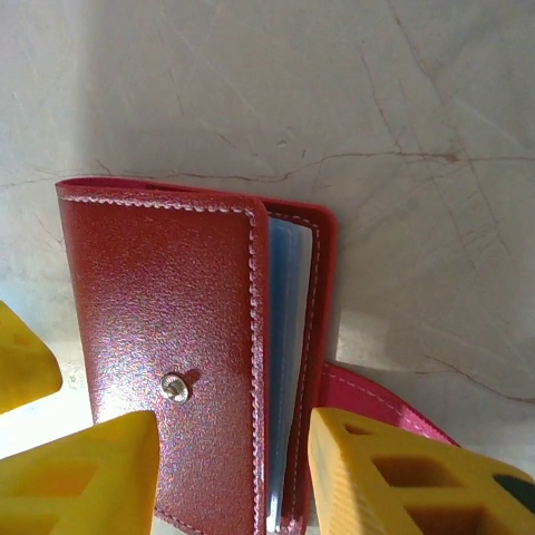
How do I reposition the tool tip sideways and up or down so it's aimed at the red card holder seen at (167, 259) in inches?
0.6 to the left, 1.1 up
